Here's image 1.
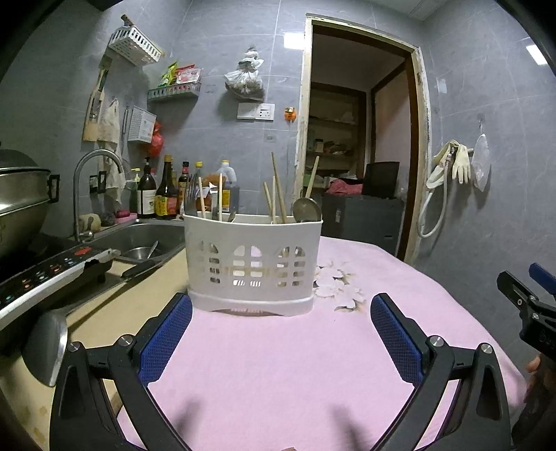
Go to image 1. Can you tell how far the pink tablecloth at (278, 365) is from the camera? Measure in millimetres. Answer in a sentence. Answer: The camera is separated from the pink tablecloth at (278, 365) by 182 millimeters.
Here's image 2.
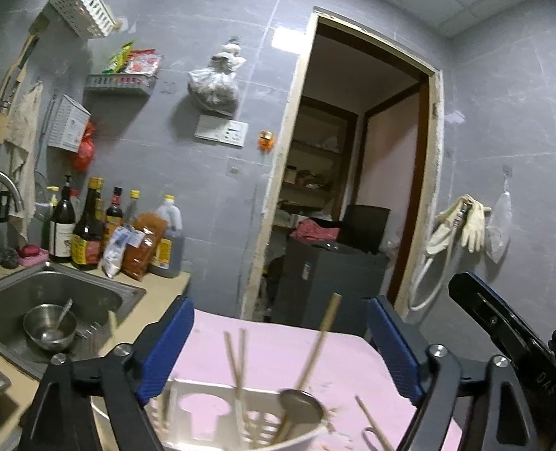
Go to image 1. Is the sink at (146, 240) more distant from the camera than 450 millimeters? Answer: Yes.
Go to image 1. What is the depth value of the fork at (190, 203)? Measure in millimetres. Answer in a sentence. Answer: The z-distance from the camera to the fork at (190, 203) is 269 millimeters.
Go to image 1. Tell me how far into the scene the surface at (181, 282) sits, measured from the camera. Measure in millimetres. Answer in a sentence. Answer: The surface at (181, 282) appears at a camera distance of 323 millimeters.
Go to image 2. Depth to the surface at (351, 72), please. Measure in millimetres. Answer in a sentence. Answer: From where the picture was taken, the surface at (351, 72) is about 1773 millimeters away.
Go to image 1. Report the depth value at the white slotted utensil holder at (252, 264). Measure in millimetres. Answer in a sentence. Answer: The estimated depth of the white slotted utensil holder at (252, 264) from the camera is 256 millimeters.
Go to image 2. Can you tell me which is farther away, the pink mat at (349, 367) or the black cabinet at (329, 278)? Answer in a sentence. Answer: Between the black cabinet at (329, 278) and the pink mat at (349, 367), the one that lies farther from the camera is the black cabinet.
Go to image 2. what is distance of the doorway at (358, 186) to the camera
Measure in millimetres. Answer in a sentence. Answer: Relative to the camera, the doorway at (358, 186) sits at a depth of 2025 millimeters.
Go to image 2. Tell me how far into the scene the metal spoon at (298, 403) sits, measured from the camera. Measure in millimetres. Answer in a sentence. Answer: The depth of the metal spoon at (298, 403) is 151 millimeters.
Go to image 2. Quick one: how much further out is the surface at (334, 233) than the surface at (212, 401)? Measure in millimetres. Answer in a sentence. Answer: Seen from the camera, the surface at (334, 233) lies further off than the surface at (212, 401) by about 1601 millimeters.
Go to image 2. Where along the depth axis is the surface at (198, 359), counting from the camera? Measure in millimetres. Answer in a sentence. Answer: The camera is separated from the surface at (198, 359) by 364 millimeters.
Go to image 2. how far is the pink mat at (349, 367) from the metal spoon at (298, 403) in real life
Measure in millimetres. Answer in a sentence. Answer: The segment joining the metal spoon at (298, 403) and the pink mat at (349, 367) has a length of 344 millimeters.
